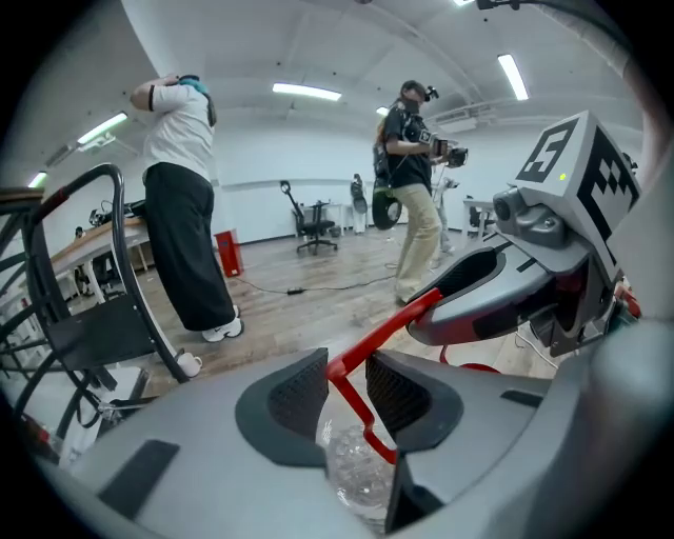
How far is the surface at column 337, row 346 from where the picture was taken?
roughly 0.76 metres
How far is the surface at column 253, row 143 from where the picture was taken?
roughly 2.89 metres
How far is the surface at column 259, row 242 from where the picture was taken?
roughly 3.84 metres
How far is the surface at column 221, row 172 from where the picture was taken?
roughly 2.81 metres
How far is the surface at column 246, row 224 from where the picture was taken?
roughly 3.56 metres
